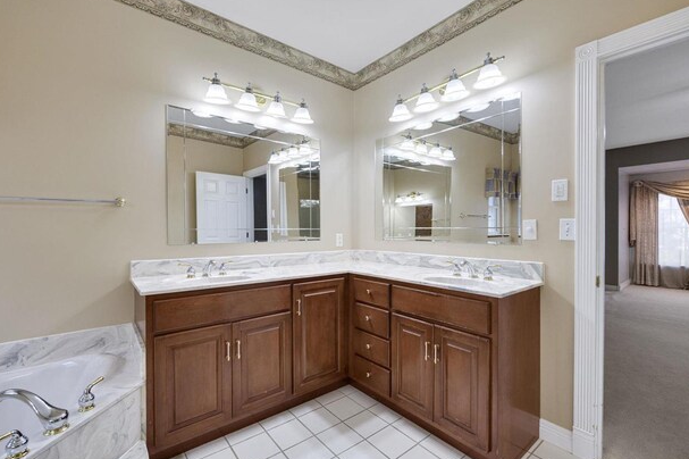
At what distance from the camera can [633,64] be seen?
262 centimetres

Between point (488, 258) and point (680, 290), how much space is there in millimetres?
6622

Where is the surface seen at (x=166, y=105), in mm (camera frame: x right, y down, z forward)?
(-1171, -814, 2045)

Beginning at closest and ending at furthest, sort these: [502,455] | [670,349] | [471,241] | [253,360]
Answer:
[502,455]
[253,360]
[471,241]
[670,349]

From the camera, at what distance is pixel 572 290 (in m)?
1.69

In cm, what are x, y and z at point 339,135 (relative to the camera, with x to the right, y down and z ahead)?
(-5, -89, 298)

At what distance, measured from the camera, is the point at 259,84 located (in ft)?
8.06

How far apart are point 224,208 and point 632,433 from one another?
289cm

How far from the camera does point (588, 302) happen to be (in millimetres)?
1636

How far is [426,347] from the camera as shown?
5.87 feet

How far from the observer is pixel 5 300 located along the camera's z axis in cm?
156

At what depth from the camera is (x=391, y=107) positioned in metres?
2.73

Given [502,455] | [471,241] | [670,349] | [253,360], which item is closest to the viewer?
[502,455]

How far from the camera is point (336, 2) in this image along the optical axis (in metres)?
2.06

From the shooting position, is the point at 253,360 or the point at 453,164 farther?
the point at 453,164

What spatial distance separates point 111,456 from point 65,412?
0.33 metres

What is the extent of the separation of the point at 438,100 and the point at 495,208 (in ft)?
3.03

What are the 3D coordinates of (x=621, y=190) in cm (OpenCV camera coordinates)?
(547, -77, 630)

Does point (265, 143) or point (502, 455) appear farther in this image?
point (265, 143)

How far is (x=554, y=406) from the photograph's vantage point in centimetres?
175

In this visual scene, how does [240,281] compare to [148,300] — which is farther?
[240,281]

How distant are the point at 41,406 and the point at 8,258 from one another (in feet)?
3.33

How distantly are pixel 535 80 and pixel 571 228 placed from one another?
90 centimetres
